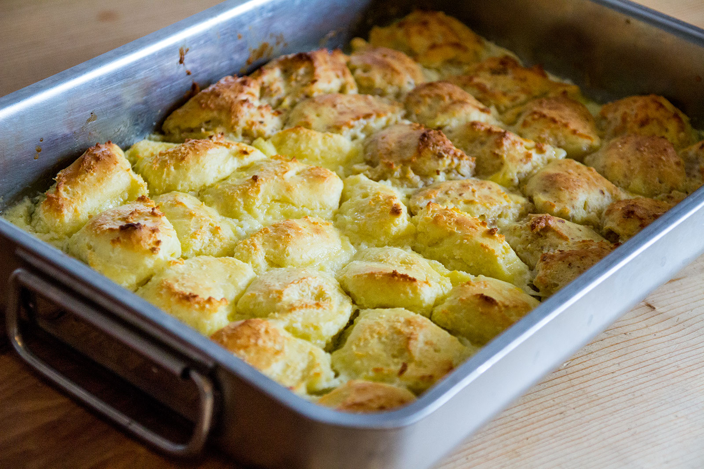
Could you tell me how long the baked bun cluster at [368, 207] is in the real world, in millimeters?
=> A ruler laid along the baked bun cluster at [368, 207] would read about 366 mm.
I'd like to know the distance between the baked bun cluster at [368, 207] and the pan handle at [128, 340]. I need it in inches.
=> distance from the baked bun cluster at [368, 207] to the pan handle at [128, 340] is roughly 7 in
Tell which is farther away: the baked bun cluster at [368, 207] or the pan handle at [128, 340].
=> Between the baked bun cluster at [368, 207] and the pan handle at [128, 340], the object deeper in the scene is the baked bun cluster.
